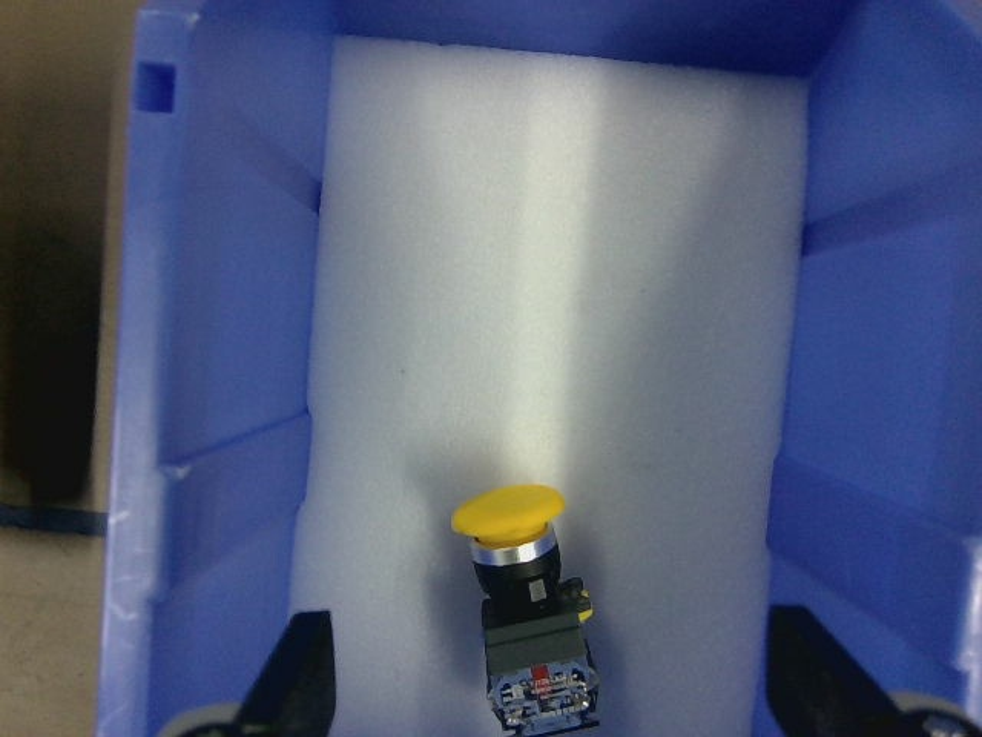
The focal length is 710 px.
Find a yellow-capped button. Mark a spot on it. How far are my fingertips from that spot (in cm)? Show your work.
Where the fingertips would meet: at (546, 625), depth ≈ 16.0 cm
Yellow-capped button: at (507, 518), depth ≈ 23.5 cm
Forward = object depth - fingertip depth = 23.5 - 16.0 = 7.5 cm
Right of the fingertips ≈ -0.8 cm
Down from the fingertips ≈ -0.8 cm
Straight-line distance = √(forward² + right² + down²) = √(7.5² + (-0.8)² + (-0.8)²) = 7.6 cm
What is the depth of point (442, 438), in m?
0.263
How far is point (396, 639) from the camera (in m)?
0.265
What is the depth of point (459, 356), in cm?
26.1
